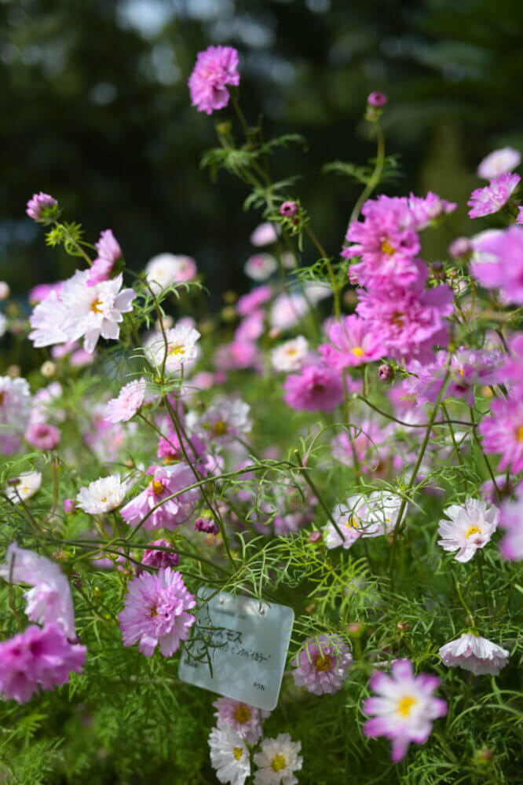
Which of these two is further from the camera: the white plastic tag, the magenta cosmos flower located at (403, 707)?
white plastic tag
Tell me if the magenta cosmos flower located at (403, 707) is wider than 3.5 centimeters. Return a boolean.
true
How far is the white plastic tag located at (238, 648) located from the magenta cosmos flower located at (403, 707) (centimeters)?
27.5
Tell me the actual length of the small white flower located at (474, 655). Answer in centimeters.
5.8
